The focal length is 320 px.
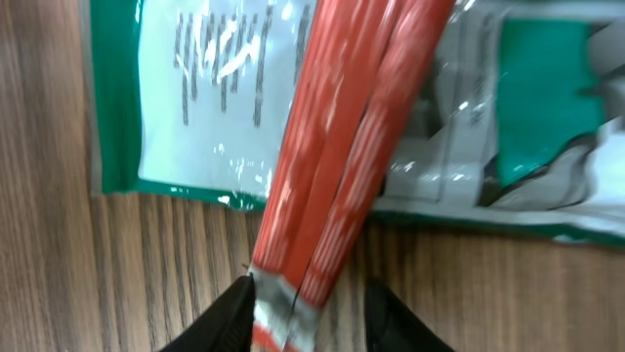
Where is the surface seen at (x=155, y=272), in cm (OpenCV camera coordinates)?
(-5.9, 3.7, 12.1)

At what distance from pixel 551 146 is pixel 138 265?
0.14m

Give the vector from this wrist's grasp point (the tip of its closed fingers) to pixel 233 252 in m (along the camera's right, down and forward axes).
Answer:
(-0.027, -0.007, 0.019)

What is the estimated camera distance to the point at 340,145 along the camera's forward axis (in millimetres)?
76

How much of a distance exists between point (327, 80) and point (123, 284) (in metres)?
0.11

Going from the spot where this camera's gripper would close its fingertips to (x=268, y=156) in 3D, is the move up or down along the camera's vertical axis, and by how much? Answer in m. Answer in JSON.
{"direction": "up", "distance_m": 0.040}

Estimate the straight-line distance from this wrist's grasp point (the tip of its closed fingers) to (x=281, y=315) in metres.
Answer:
0.01

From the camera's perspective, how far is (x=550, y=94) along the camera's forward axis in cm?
7.7

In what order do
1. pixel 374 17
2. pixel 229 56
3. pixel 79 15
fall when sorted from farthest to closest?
pixel 79 15
pixel 229 56
pixel 374 17

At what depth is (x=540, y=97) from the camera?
0.253 ft

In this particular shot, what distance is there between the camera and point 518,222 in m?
0.08

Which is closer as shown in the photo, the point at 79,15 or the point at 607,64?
the point at 607,64

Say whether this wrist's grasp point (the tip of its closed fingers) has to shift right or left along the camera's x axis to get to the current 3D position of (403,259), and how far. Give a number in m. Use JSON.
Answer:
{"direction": "right", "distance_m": 0.031}

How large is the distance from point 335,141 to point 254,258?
44 millimetres

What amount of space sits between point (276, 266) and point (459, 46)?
0.251 feet

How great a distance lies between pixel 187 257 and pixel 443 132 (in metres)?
0.10

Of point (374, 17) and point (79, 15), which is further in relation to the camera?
point (79, 15)

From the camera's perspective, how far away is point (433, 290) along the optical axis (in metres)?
0.10

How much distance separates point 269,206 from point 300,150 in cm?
2.0

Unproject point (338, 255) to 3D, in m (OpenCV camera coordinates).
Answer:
(0.008, 0.021, 0.084)

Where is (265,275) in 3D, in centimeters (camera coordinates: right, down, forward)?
(-1.3, 2.9, 9.2)

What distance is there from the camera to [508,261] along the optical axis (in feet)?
0.31

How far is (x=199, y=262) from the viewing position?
116 mm

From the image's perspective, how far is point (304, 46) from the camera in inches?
3.55

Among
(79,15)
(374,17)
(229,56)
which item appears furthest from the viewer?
(79,15)

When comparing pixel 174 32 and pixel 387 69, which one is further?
pixel 174 32

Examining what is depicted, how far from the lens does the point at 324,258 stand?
0.09m
